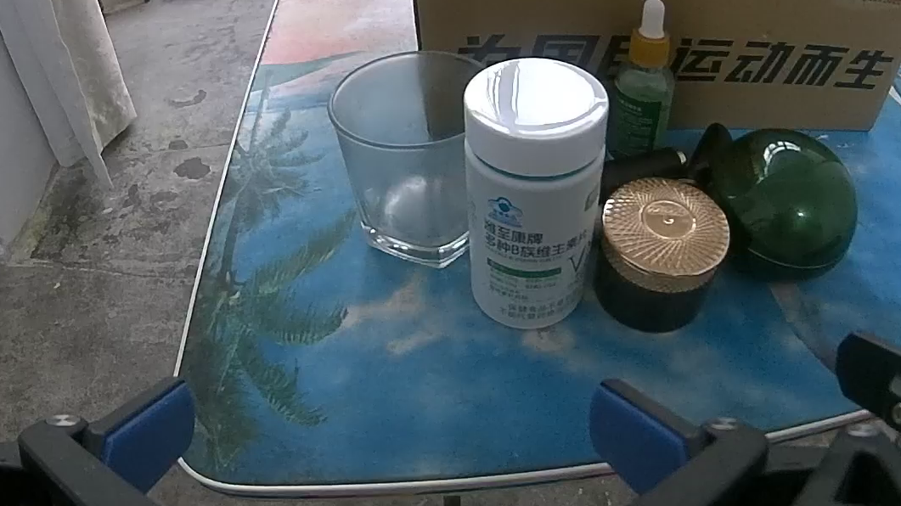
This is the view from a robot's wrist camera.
(1) I'm curious, is the white-lidded jar located at (535, 115) wider than 10 centimeters?
Solution: nope
(2) In image coordinates, must the white-lidded jar located at (535, 115) move up or down to reach the cardboard box located at (790, 23)?
Solution: up
(3) To get the white-lidded jar located at (535, 115) over to the cardboard box located at (790, 23), would it have to go right or left in the image?
Solution: right
